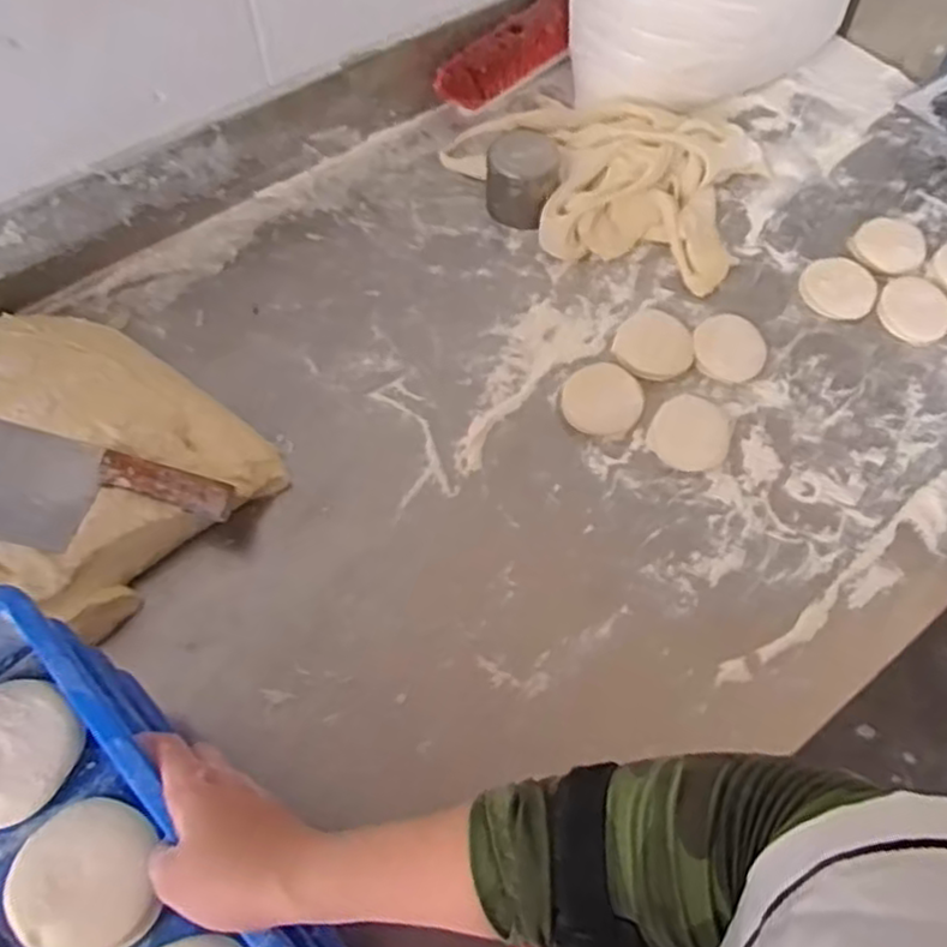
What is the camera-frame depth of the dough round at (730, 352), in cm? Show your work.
Edge pixels: (692, 348), (767, 348)
Real size parallel to the image plane ~ 7.6 cm
Size in the image = 767 - 692 = 75 px
Focal length ~ 820 px
Depth = focal length * real size / size in the image = 820 * 7.6 / 75 = 83.1 cm
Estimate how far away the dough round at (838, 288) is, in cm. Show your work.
Edge pixels: (797, 288), (878, 288)
Real size parallel to the image plane ~ 8.6 cm
Size in the image = 878 - 797 = 81 px
Depth = focal length * real size / size in the image = 820 * 8.6 / 81 = 87.1 cm
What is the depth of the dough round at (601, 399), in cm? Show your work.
Edge pixels: (558, 399), (645, 399)
Real size parallel to the image plane ~ 8.3 cm
Size in the image = 645 - 558 = 87 px
Depth = focal length * real size / size in the image = 820 * 8.3 / 87 = 78.2 cm
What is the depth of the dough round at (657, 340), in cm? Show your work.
Edge pixels: (610, 346), (693, 346)
Real size parallel to the image plane ~ 8.4 cm
Size in the image = 693 - 610 = 83 px
Depth = focal length * real size / size in the image = 820 * 8.4 / 83 = 83.0 cm
